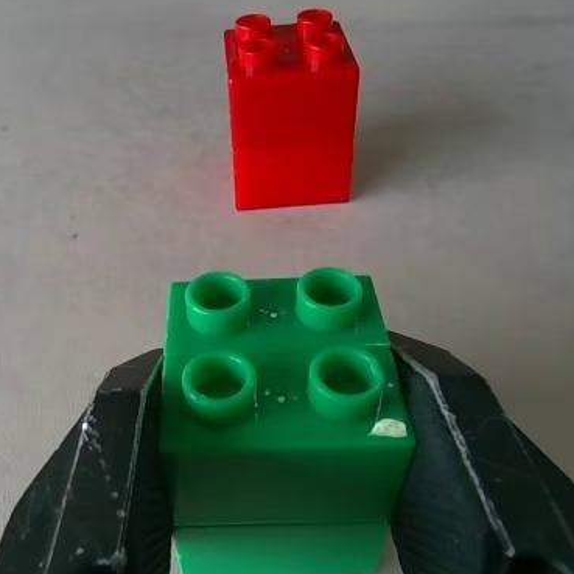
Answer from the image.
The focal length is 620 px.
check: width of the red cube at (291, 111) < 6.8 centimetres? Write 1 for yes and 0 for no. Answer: 1
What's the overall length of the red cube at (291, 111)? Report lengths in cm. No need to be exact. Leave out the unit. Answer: 5
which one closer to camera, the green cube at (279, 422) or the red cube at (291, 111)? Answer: green cube
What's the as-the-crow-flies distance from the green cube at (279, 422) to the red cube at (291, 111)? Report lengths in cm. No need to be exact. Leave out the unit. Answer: 9
